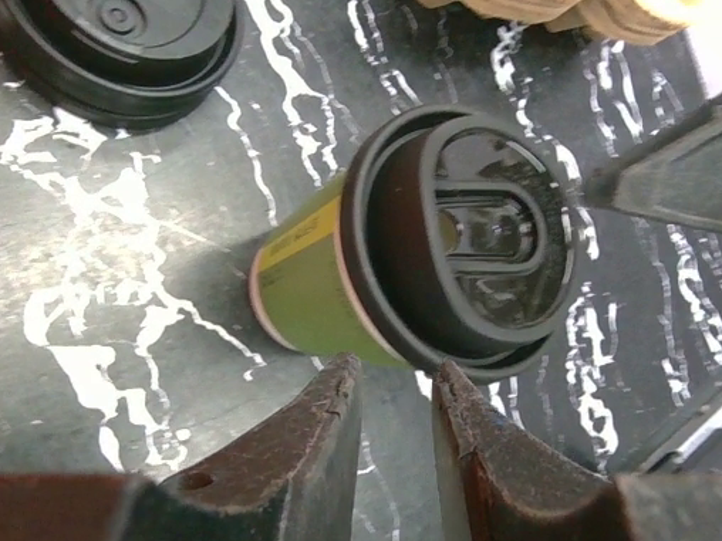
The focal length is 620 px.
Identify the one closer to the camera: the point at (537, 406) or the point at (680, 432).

The point at (537, 406)

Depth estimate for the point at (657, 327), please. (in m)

0.425 meters

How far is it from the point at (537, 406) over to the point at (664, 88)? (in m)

0.297 meters

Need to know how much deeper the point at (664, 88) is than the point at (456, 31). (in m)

0.118 meters

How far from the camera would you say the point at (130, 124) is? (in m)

0.250 meters

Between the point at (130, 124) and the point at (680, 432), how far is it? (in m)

0.402 meters

